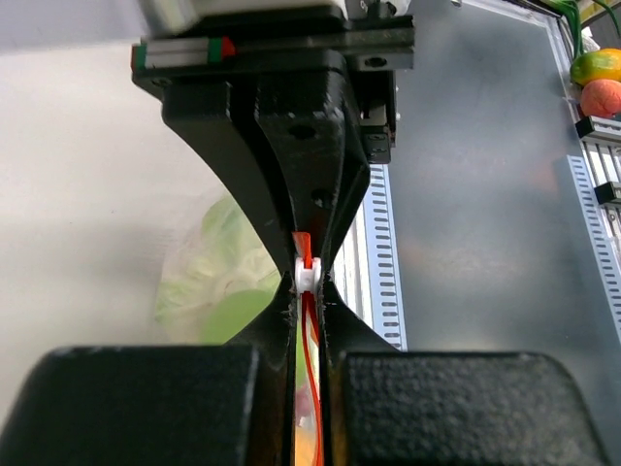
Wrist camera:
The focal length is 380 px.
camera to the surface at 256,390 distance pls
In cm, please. About 3.9 centimetres.
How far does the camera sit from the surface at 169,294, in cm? Roughly 35.6 centimetres from the viewpoint.
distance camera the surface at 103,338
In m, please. Maybe 0.329 metres.
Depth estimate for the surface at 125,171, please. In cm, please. Its depth is about 38.2 centimetres.
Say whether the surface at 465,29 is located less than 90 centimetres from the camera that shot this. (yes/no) yes
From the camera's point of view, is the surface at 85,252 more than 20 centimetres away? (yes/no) yes
